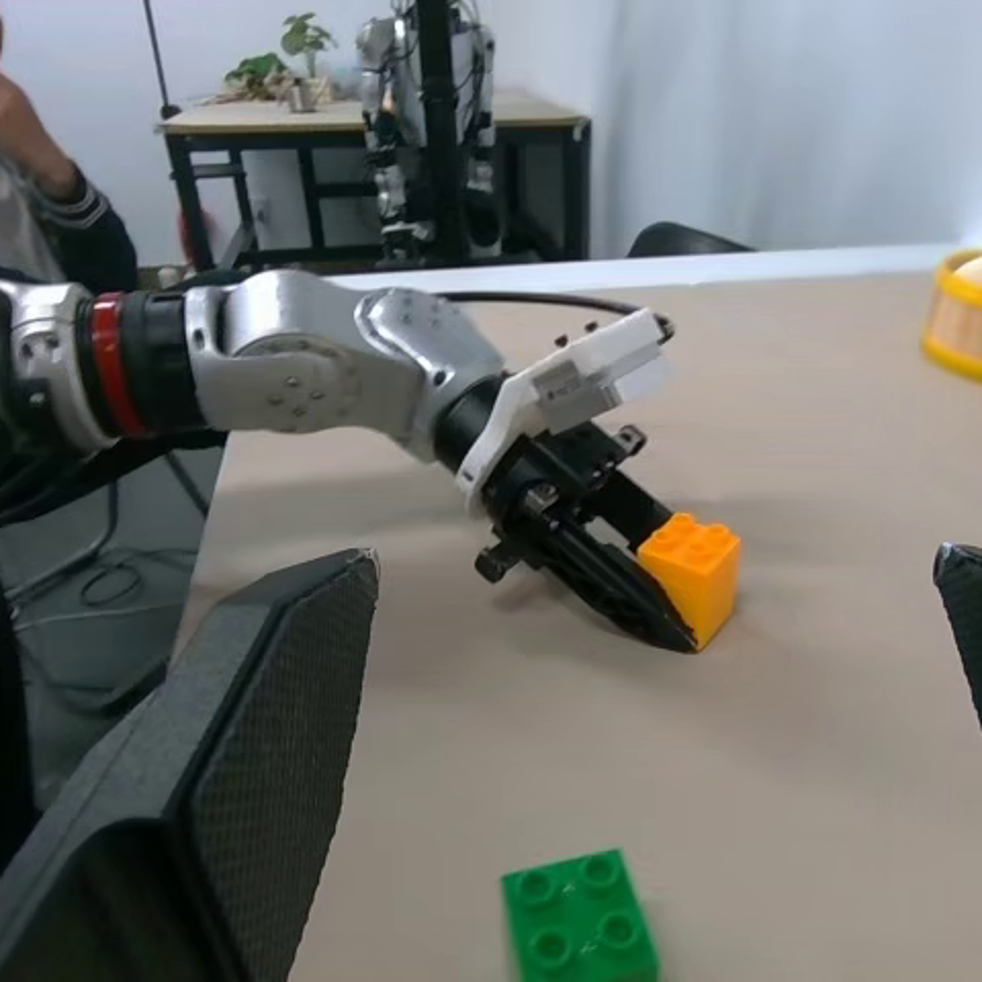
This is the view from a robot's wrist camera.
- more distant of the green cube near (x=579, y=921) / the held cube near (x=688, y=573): the held cube
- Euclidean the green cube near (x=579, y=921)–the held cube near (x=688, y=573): 6 inches
